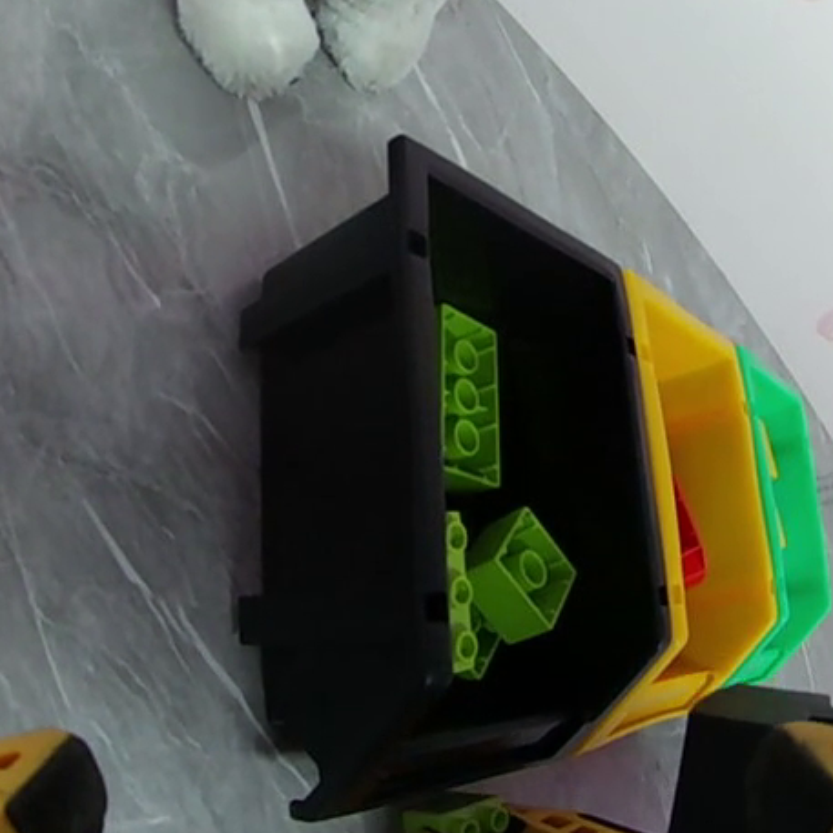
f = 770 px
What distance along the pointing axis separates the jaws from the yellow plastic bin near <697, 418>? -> Around 26.5 cm forward.
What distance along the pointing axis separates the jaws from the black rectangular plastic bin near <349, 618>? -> Around 7.7 cm forward.
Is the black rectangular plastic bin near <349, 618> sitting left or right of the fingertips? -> Easy: left.
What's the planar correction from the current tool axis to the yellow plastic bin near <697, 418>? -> Move the gripper 13.4 cm right and 9.2 cm down.
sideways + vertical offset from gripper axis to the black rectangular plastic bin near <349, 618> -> Go 2.1 cm left and 4.3 cm down.
